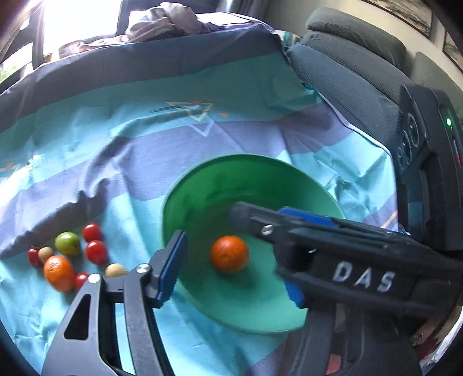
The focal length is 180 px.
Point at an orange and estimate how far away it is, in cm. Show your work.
Position in the image: (229, 254)
Endpoints: (209, 254), (249, 254)
Apparent size = 249 − 209 = 40 px
Actual size ≈ 4.0 cm
Depth = focal length × actual size / apparent size = 180 × 4.0 / 40 = 18.0 cm
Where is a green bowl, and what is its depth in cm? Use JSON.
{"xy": [260, 157], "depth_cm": 22.0}
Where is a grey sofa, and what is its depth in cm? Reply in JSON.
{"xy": [347, 58], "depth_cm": 50.7}
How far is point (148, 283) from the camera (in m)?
0.070
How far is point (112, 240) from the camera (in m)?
0.179
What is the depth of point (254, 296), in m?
0.170
